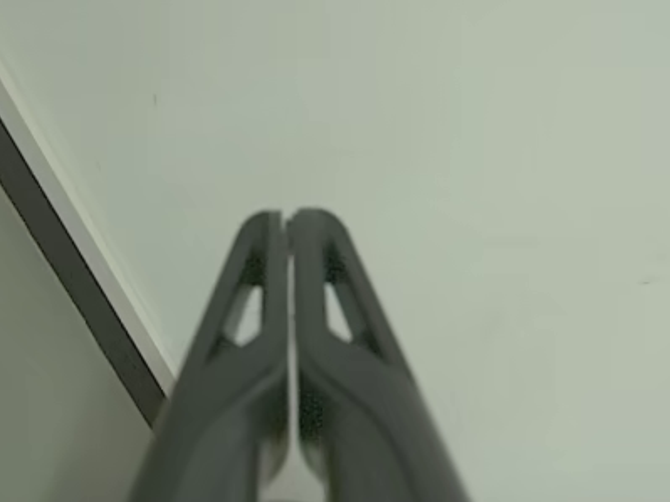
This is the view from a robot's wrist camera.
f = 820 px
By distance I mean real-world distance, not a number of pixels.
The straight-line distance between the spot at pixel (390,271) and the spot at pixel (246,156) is 7.7 inches.
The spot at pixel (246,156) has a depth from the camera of 30.9 inches.
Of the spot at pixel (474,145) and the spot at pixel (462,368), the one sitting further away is the spot at pixel (462,368).
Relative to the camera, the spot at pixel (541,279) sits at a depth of 33.6 inches.
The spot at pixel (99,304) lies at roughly 35.6 inches from the camera.
